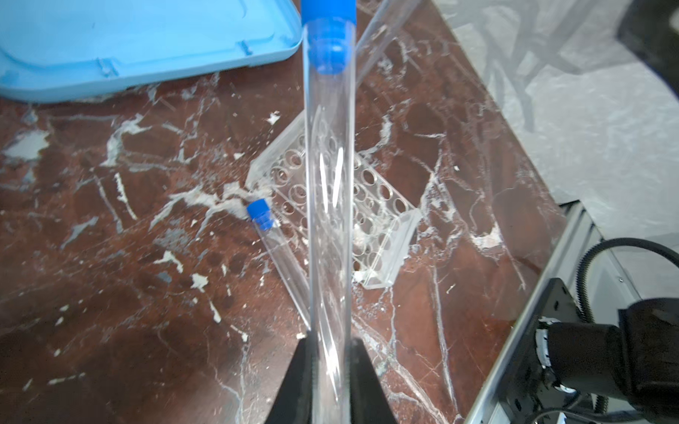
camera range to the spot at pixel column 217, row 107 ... 207 mm.
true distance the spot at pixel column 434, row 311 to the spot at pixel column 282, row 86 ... 255 mm.
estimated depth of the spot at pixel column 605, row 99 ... 411 mm.
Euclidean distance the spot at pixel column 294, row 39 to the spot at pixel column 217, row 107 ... 113 mm.
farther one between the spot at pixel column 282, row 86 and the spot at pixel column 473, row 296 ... The spot at pixel column 473, row 296.
